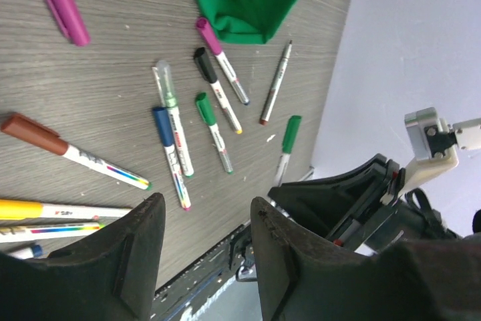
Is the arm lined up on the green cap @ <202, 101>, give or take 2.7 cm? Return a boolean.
false
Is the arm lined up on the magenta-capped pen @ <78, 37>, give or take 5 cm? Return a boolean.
false
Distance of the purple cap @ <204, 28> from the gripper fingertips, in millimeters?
Around 189 mm to the purple cap @ <204, 28>.
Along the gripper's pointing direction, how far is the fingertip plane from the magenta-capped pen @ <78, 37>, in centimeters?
Around 9.8 cm forward.
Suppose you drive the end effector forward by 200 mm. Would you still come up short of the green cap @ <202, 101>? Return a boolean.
false
